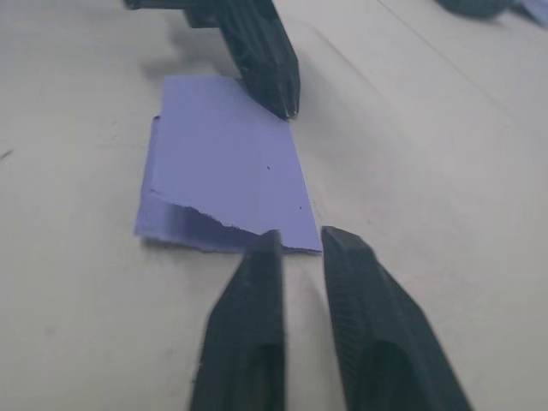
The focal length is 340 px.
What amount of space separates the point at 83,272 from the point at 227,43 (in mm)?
134

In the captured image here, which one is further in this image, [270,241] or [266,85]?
[266,85]

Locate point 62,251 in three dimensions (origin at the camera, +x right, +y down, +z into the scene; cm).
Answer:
(-7.6, 1.7, 12.0)

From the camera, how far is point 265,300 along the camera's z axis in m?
0.07

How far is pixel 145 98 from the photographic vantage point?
18.6 centimetres

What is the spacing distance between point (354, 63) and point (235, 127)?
0.457ft

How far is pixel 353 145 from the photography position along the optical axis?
0.19 m

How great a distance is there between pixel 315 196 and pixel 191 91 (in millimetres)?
80

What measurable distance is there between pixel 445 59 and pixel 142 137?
279mm

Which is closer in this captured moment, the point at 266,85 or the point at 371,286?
the point at 371,286

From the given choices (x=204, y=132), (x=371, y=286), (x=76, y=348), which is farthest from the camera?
(x=204, y=132)

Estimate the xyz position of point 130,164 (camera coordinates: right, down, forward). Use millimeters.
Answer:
(-65, -17, 153)

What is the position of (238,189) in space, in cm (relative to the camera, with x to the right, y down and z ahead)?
(-1.4, -0.5, 13.6)

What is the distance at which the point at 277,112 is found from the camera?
178mm

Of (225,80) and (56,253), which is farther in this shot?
(225,80)

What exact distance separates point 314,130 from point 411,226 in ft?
0.25

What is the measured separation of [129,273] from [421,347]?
9.8 centimetres

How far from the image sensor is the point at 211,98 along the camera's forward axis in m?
0.17

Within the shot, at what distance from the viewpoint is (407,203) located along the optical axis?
0.546 feet

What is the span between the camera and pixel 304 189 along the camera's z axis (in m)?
0.15

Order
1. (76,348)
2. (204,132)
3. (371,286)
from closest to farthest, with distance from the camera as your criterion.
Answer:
(371,286) → (76,348) → (204,132)

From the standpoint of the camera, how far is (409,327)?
0.210 ft

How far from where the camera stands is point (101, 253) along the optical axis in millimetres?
122
